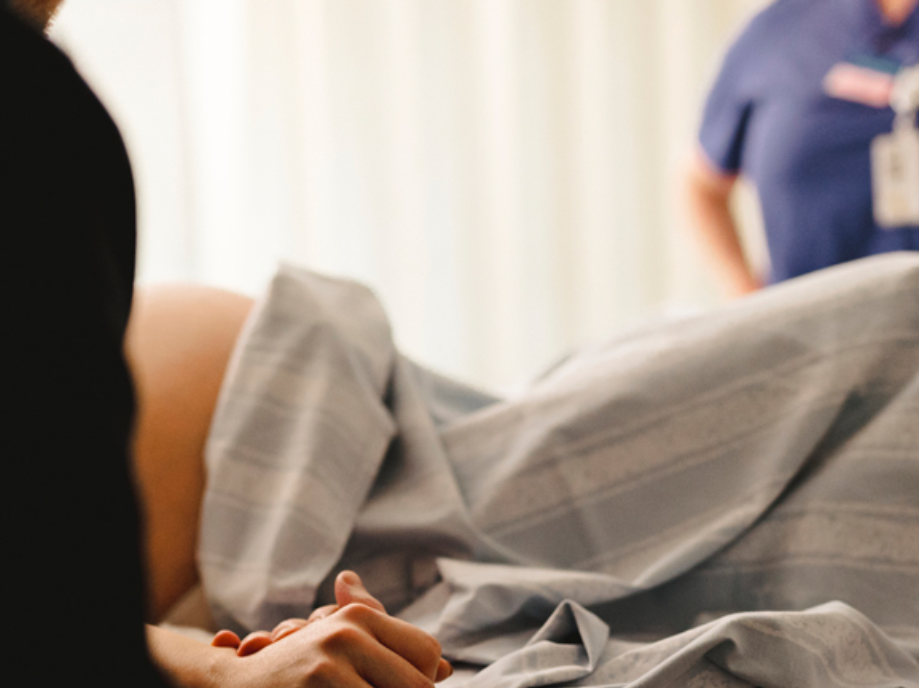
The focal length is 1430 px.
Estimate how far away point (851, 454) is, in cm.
101.9
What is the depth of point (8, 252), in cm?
58.2
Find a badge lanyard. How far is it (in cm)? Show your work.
Location: (903, 156)
Edges: (897, 226), (911, 66)
Span in the image = √((911 − 897)² + (226 − 66)²) = 161 px
Actual span ≈ 17.0 cm
Distance = focal length × actual span ÷ span in the image = 1430 × 17.0 ÷ 161 = 151.0 cm
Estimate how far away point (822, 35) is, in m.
1.581
